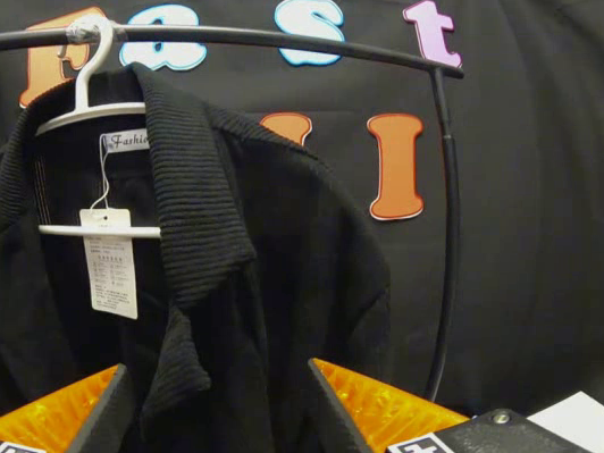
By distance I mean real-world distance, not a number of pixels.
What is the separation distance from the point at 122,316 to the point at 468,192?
3.618ft

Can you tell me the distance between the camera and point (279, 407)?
23.6cm

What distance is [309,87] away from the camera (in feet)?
3.104

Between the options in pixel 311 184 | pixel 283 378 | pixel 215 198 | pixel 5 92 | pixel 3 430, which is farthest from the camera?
pixel 5 92

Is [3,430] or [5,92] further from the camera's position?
[5,92]

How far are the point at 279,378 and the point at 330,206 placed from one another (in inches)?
5.35

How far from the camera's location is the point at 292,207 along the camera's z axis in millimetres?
203

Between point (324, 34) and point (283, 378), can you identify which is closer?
point (283, 378)

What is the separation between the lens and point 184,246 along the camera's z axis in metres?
0.166

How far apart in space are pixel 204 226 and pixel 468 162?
1.113 metres

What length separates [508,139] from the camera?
1.117 metres

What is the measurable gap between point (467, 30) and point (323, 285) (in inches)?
51.73

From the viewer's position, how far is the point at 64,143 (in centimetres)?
23.1

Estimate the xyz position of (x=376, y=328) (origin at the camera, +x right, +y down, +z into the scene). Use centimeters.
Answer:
(5.0, 7.4, 22.4)

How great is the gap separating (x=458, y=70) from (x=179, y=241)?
488 millimetres

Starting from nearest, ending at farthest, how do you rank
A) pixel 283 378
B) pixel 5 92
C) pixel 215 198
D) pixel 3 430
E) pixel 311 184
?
pixel 3 430
pixel 215 198
pixel 311 184
pixel 283 378
pixel 5 92

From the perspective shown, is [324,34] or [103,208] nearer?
[103,208]

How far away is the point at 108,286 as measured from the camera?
0.252 metres

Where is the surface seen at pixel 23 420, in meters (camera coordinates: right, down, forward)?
(-0.081, 0.075, 0.074)

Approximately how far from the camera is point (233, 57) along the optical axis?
89.3cm

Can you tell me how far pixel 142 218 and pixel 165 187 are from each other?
87 mm

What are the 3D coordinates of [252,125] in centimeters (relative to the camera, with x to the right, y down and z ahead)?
(-2.7, -6.6, 20.2)

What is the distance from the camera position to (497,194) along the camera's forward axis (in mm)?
1125
